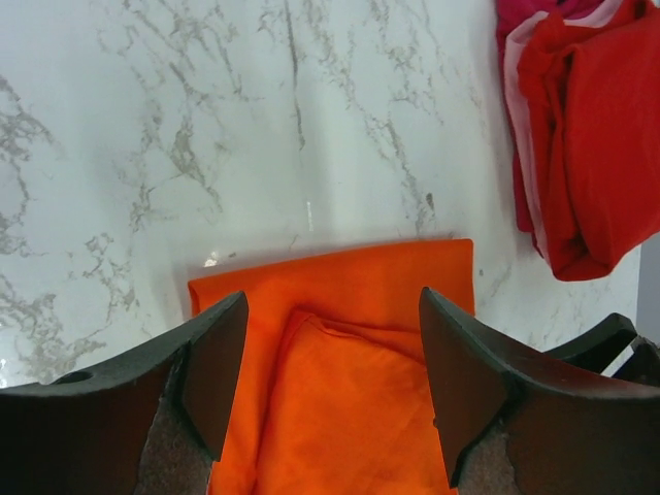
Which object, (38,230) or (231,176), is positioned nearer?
(38,230)

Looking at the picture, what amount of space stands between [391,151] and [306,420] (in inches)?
7.55

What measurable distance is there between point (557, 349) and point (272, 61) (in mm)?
261

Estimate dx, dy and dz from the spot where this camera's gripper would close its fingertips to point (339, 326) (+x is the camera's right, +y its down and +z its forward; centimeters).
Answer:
(0.4, 3.0, 10.8)

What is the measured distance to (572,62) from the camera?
288 mm

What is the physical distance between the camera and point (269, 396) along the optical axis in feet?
0.80

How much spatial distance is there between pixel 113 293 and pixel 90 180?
0.190ft

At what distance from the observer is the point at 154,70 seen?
20.5 cm

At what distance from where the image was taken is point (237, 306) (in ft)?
0.43

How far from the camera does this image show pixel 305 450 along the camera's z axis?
24.9 centimetres

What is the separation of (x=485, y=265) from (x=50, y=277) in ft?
1.07

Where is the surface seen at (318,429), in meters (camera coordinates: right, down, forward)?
(-0.011, 0.114, 0.254)

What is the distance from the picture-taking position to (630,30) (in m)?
0.34

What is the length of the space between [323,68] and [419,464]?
0.941ft

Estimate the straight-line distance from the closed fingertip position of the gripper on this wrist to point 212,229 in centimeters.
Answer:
11.2

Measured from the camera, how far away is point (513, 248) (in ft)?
1.28

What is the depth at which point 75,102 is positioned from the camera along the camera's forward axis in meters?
0.19

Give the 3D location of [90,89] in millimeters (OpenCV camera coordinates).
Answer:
(-118, -77, 191)

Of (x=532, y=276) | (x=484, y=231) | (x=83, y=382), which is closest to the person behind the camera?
(x=83, y=382)

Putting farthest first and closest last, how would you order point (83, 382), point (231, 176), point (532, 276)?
point (532, 276), point (231, 176), point (83, 382)

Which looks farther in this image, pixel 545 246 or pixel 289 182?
pixel 545 246

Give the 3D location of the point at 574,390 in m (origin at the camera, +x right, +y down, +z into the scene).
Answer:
(0.037, 0.022, 0.062)

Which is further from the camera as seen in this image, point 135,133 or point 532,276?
point 532,276

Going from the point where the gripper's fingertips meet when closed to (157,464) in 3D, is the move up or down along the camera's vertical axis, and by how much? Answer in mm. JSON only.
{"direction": "down", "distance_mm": 22}

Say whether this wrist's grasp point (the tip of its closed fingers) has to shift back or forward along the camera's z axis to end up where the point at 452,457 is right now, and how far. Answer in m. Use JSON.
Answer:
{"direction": "back", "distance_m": 0.041}

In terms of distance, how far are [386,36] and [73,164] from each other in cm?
21.3

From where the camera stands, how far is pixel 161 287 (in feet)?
0.72
